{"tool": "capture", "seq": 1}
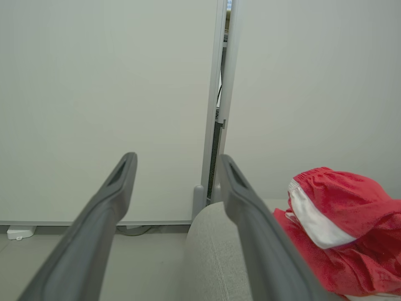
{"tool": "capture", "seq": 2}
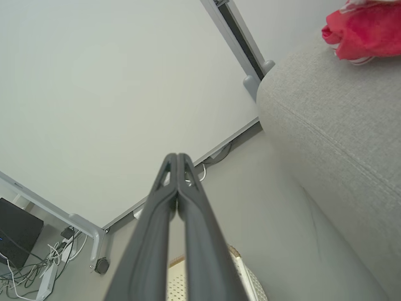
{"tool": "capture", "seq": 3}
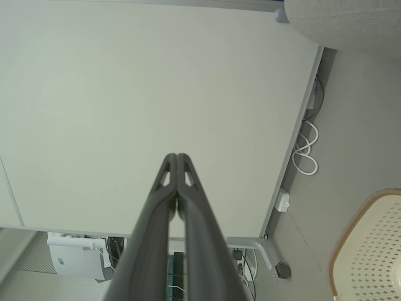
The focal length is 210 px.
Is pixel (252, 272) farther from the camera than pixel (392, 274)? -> yes
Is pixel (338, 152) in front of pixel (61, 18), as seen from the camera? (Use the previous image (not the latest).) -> yes
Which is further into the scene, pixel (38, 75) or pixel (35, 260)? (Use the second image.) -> pixel (35, 260)
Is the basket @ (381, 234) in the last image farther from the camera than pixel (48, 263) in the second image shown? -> no
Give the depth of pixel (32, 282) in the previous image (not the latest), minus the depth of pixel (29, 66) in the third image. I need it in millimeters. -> 644 mm
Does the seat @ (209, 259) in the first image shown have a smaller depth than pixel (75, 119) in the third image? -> yes
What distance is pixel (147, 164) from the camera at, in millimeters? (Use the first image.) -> 744 mm
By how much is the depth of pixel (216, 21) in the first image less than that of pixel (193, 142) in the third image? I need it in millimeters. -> 165 mm
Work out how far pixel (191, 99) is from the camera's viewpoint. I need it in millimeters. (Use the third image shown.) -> 721 mm
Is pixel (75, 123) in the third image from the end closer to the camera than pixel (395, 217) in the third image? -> no
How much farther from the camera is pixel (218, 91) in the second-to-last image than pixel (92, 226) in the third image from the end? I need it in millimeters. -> 681 mm
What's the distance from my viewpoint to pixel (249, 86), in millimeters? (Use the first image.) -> 715 mm
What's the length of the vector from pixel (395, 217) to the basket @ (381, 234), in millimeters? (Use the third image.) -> 55 mm
